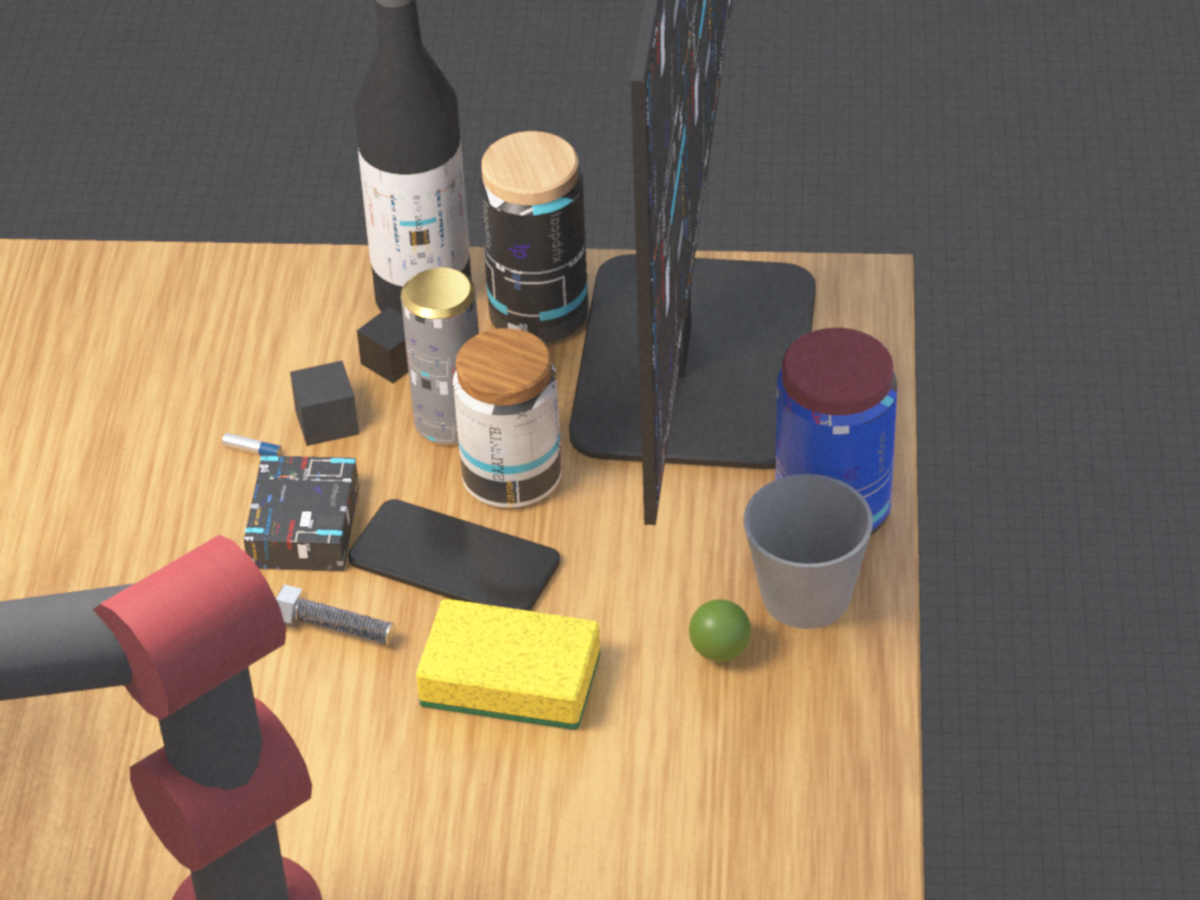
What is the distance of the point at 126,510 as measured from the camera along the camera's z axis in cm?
222.6

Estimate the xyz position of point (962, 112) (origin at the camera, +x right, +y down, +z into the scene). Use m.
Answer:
(0.424, -0.395, 3.607)

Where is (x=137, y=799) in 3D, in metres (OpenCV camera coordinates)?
(-0.277, 0.210, 1.848)

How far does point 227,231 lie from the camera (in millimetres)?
3496

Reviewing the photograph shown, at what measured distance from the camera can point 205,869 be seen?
1857 mm

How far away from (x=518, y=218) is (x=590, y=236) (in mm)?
1231

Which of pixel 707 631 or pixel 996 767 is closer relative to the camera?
pixel 707 631

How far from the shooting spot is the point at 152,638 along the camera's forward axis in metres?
1.695

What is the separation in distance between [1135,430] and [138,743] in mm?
1462

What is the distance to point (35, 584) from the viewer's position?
2.177m

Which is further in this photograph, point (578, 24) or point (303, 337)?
point (578, 24)

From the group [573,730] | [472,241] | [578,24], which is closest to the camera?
[573,730]

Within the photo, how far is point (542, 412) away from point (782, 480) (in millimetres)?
176

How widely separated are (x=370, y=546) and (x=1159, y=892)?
97.3 centimetres

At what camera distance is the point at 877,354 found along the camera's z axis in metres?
2.110

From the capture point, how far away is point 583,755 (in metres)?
2.051

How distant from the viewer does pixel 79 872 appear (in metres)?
1.995

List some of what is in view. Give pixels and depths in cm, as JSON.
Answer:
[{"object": "monitor", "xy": [724, 292], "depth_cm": 235.8}, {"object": "bolt", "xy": [331, 616], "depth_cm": 212.3}]
